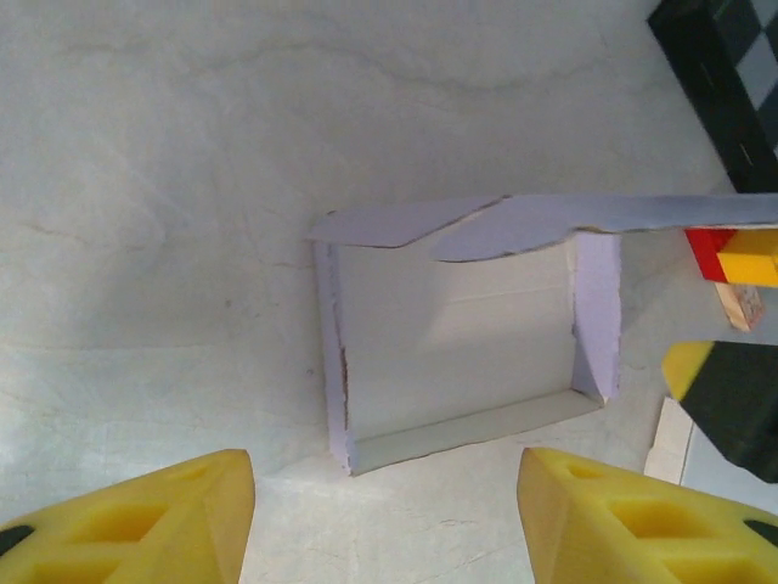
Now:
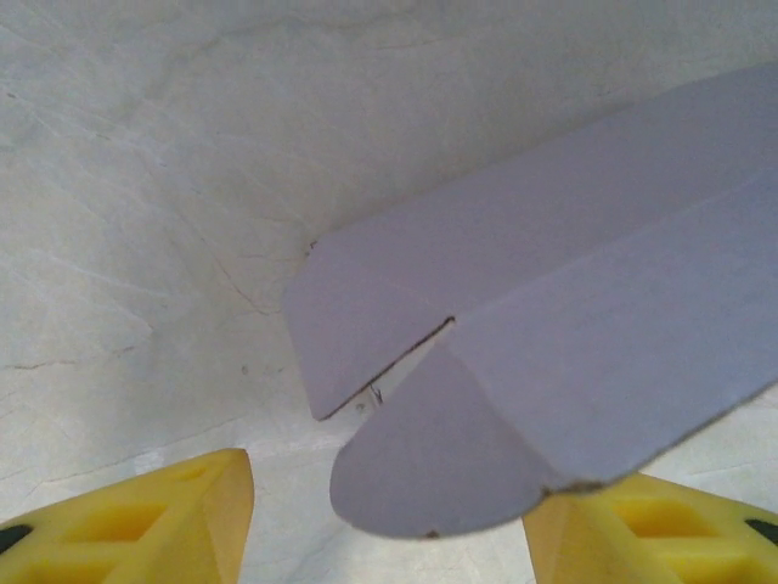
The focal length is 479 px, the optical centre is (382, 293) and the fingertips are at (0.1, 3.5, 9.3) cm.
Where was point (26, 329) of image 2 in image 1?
[58, 196]
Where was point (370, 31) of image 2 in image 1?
[411, 86]
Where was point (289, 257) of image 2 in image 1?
[298, 223]
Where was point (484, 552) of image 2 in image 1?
[368, 549]
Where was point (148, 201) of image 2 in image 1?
[207, 136]
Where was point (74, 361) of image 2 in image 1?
[87, 242]
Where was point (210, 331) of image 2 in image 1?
[213, 260]
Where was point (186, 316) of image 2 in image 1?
[198, 240]
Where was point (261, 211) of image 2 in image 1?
[291, 179]
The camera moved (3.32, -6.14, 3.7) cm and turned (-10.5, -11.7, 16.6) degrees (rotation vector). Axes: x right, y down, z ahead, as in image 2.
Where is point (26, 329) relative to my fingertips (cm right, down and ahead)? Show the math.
Match in image 1: (58, 196)
Lens distortion: small
Without the rotation = (58, 196) rotated by (10.5, 11.7, -16.6) degrees = (151, 196)
Parallax in y = 196 - 329 = -133 px
Pixels from centre = 196 - 293 = -97 px
Depth = (focal length × move down - pixels from centre × move ahead) / parallax = (479 × (-6.14) - (-97) × 3.7) / (-133) = (-2941.06 - (-358.9)) / (-133) = -2582.16 / (-133) = 19.4 cm
Right of the camera ≈ -14.6 cm
Down from the camera ≈ 1.5 cm
From the fingertips = (right, down, depth) - fingertips = (-14.6, 1.5, 19.4) - (0.1, 3.5, 9.3) = (-14.7, -2.0, 10.1) cm
Between the fingers? no
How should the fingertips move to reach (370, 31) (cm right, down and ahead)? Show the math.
Match in image 1: (411, 86)
Lens distortion: small
Without the rotation = (411, 86) rotated by (10.5, 11.7, -16.6) degrees = (436, -48)
Parallax in y = -48 - 31 = -79 px
Pixels from centre = -48 - 293 = -341 px
Depth = (focal length × move down - pixels from centre × move ahead) / parallax = (479 × (-6.14) - (-341) × 3.7) / (-79) = (-2941.06 - (-1261.7)) / (-79) = -1679.36 / (-79) = 21.3 cm
Right of the camera ≈ -0.5 cm
Down from the camera ≈ -11.8 cm
From the fingertips = (right, down, depth) - fingertips = (-0.5, -11.8, 21.3) - (0.1, 3.5, 9.3) = (-0.6, -15.3, 12.0) cm
Between the fingers? no
